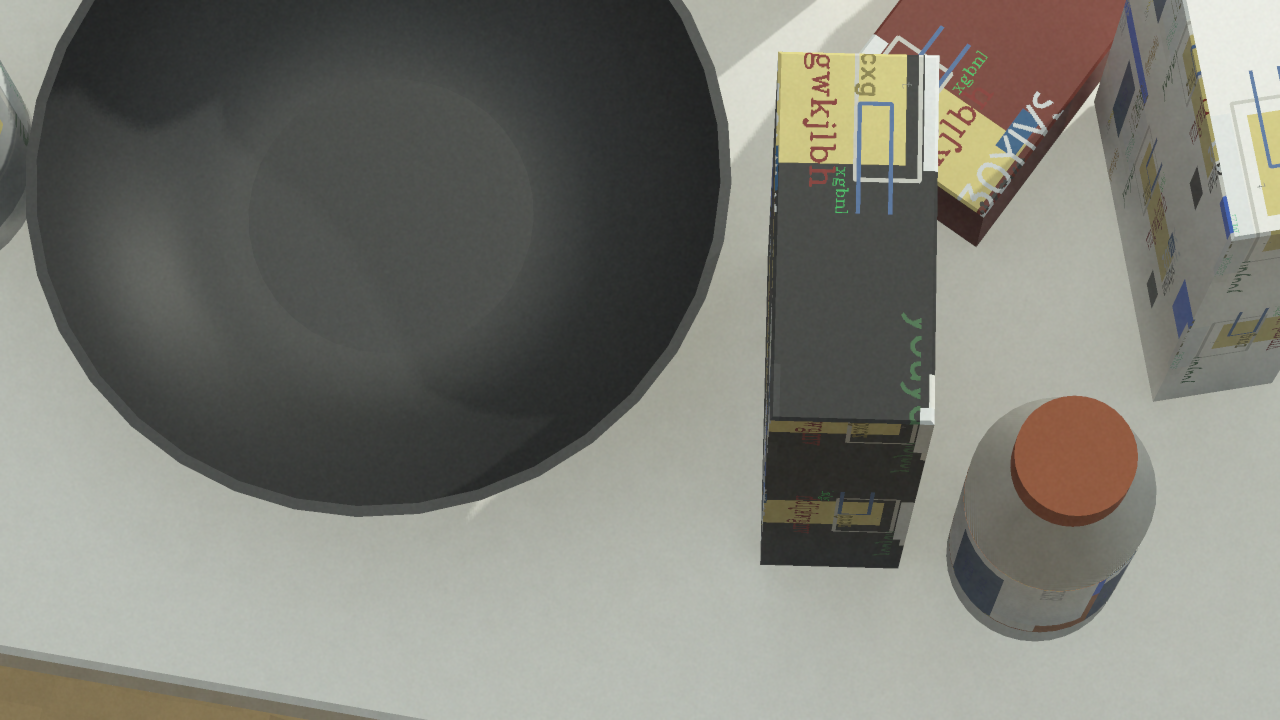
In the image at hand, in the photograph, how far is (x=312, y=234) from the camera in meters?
1.04

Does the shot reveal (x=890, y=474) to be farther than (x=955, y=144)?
No

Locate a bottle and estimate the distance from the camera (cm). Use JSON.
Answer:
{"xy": [1049, 517], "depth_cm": 90.5}

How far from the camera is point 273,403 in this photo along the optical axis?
1025 millimetres

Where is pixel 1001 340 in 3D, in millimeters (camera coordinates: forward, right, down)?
(1038, 101, -5)

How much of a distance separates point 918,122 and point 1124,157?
0.16 metres

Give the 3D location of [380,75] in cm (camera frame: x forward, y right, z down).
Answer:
(105.6, -7.4, -8.1)

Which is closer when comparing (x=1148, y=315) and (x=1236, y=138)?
(x=1236, y=138)

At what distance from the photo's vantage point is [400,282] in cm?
104.1

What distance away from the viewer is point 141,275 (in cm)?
102.9

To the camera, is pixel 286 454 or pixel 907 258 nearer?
pixel 907 258

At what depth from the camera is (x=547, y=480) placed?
3.381 ft

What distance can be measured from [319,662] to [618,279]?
134mm

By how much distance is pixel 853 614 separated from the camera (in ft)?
3.35

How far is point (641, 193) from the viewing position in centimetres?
103.2

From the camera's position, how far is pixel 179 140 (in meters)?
1.04

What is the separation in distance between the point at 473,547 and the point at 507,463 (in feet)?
0.13

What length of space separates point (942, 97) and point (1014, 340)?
0.236 ft
